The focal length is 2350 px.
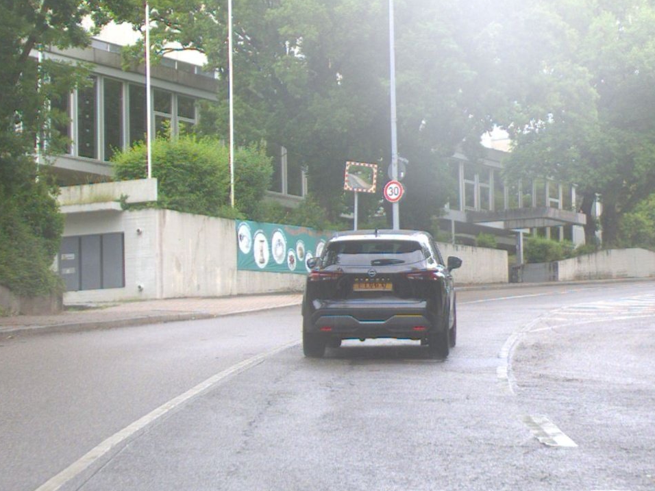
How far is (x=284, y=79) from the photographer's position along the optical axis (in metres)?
73.3

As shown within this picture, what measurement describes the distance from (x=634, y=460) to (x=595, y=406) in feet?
17.2

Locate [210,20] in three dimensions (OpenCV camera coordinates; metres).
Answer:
(-3.72, -7.15, 74.98)

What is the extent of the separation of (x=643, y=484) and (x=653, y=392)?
8919mm

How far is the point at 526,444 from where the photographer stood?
17.2 metres

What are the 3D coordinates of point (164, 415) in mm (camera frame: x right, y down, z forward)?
(-1374, 1419, 19741)

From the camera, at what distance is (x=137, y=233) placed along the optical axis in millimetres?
64372

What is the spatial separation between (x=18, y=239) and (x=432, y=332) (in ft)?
62.5

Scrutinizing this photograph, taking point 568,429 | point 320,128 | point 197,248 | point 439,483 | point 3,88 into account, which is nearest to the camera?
point 439,483

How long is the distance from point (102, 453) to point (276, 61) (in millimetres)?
61312

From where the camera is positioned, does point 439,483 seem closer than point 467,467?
Yes

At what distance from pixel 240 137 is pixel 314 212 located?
23.4 feet

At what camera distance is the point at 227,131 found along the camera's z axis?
7498 cm

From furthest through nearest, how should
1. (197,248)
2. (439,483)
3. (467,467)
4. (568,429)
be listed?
(197,248)
(568,429)
(467,467)
(439,483)

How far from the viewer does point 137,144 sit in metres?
65.5

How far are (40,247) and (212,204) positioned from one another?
19.0 m

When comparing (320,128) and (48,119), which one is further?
(320,128)

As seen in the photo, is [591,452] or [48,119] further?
[48,119]

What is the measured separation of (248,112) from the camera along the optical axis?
237 feet

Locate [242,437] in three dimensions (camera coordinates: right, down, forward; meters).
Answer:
(-0.64, 1.44, 17.67)

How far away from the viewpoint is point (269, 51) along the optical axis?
243 feet

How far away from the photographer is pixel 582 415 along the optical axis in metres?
20.0

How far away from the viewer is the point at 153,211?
64131 millimetres
